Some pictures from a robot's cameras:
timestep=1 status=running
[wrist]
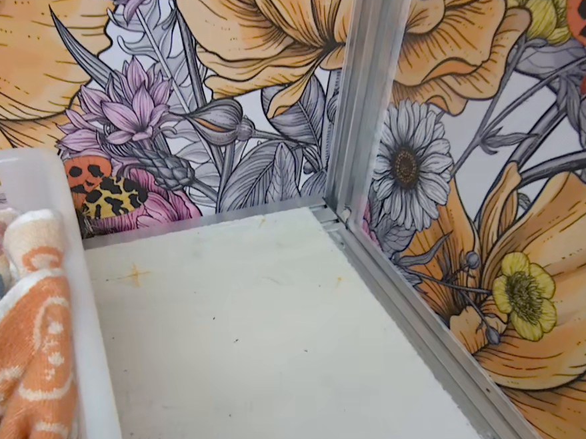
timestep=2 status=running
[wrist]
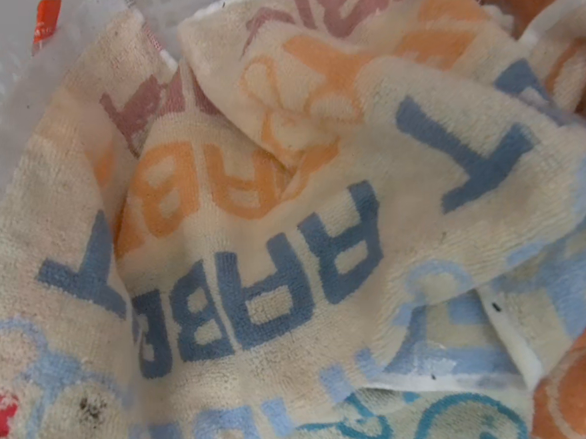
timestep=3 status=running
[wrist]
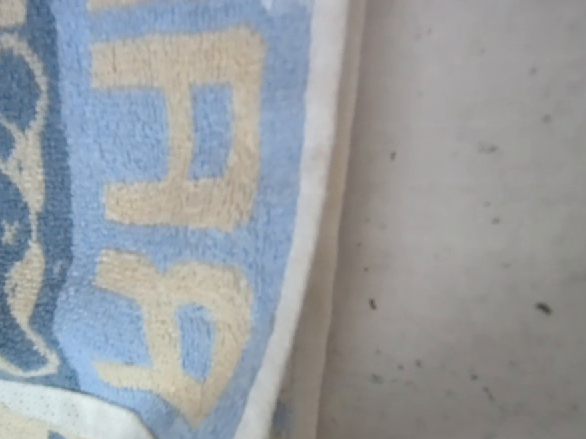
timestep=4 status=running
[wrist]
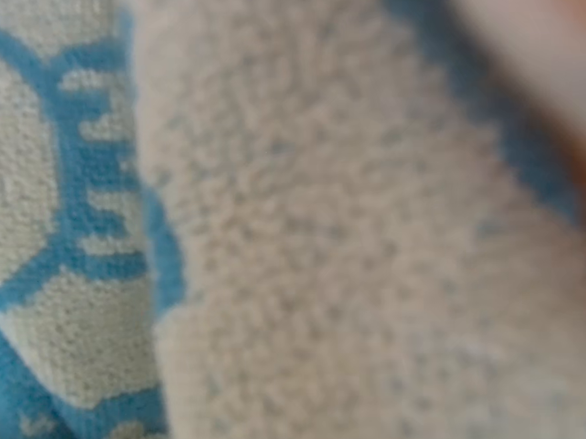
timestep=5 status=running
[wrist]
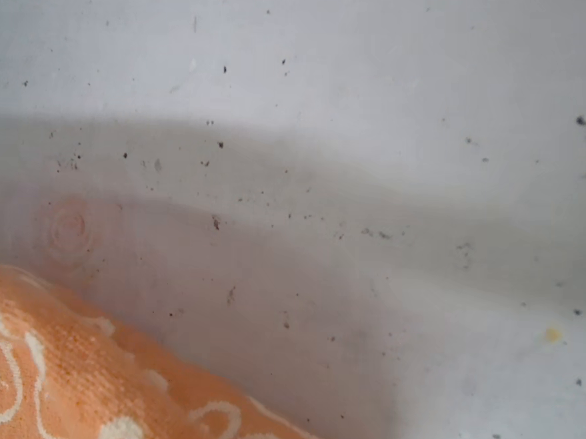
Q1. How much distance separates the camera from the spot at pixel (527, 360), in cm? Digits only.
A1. 15.1

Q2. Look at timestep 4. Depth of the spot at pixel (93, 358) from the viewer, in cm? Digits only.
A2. 7.4

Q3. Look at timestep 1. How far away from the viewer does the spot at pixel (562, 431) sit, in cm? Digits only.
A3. 35.4

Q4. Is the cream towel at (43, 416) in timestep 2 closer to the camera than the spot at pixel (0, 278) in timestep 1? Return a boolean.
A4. true

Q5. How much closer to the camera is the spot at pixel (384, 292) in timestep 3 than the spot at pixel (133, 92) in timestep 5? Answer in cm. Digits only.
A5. 12.4

